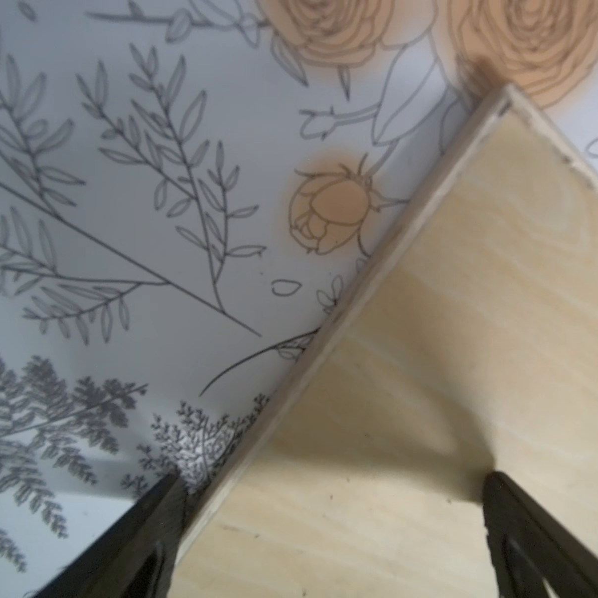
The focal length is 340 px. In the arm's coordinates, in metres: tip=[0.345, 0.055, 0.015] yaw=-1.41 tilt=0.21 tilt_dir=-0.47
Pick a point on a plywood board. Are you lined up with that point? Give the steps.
Plywood board: at (523, 345)
Where the gripper would land: (329, 478)
Offset right in the picture: about 0.053 m
Offset up in the picture: about 0.038 m
Picture right, in the arm's axes = (cos(yaw), sin(yaw)) = (cos(-1.41), sin(-1.41)) = (0.160, -0.987)
Picture up, in the arm's axes = (-sin(yaw), cos(yaw)) = (0.987, 0.160)
Move = offset right * picture right + offset up * picture up = 0.053 * (0.160, -0.987) + 0.038 * (0.987, 0.160) = (0.046, -0.046) m
Goal = tip + move = (0.345, 0.055) + (0.046, -0.046) = (0.391, 0.009) m
Distance to move = sqrt(0.046^2 + (-0.046)^2) = 0.065 m
Lined up (within 0.02 m)? 0.065 >= 0.02, so no
